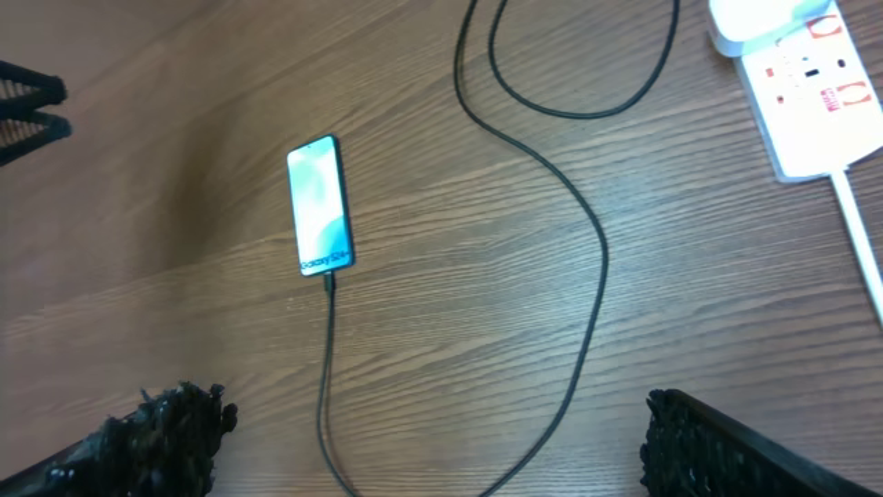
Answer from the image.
Query: how much distance between gripper fingers and the phone
In cm, please. Digits only.
Result: 44.5
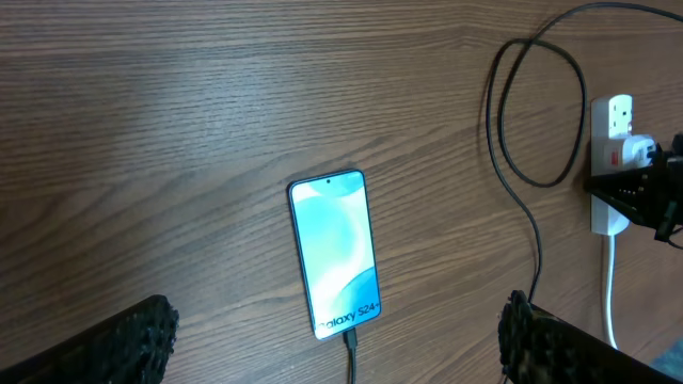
Query: how much distance between gripper fingers and the phone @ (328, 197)
In cm, please. Digits only.
Result: 22.4
